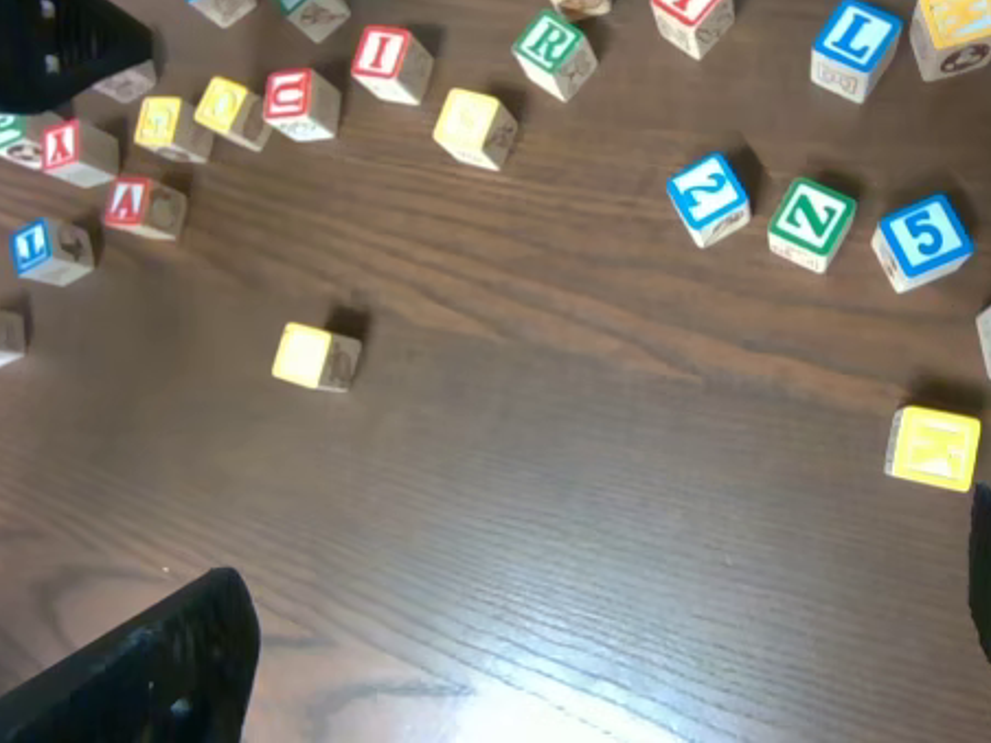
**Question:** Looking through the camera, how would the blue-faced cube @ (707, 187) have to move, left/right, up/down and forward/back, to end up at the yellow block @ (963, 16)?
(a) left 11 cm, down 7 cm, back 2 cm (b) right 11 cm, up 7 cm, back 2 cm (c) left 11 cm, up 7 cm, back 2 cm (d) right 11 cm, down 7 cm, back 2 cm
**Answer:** (b)

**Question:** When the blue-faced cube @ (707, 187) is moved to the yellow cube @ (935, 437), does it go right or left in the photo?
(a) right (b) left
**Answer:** (a)

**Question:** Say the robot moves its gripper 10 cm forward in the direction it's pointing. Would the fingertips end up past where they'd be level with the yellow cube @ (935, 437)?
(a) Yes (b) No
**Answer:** (b)

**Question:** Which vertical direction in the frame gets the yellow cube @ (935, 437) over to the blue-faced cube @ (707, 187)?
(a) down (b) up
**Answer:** (b)

